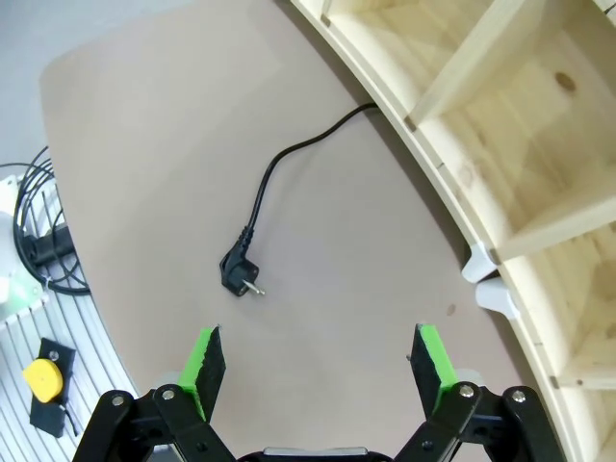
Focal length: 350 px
(1) From this vantage point, how far off is the plug near <241, 273>?
A. 18.1 cm
B. 33.2 cm
Solution: B. 33.2 cm
(2) camera to the spot at pixel <518, 443> distance pls
A. 10.8 cm
B. 7.1 cm
Solution: B. 7.1 cm
(3) Does the camera see the spot at pixel <20, 336> from a shorter distance than the spot at pixel <122, 269>?
A. Yes
B. No
Solution: B. No
(4) closer to camera: the spot at pixel <259, 130> or the spot at pixel <393, 443>?
A. the spot at pixel <393, 443>
B. the spot at pixel <259, 130>
Solution: A. the spot at pixel <393, 443>
(5) Estimate the camera's range to the spot at pixel <295, 363>.
A. 34.9 cm
B. 19.6 cm
Solution: A. 34.9 cm
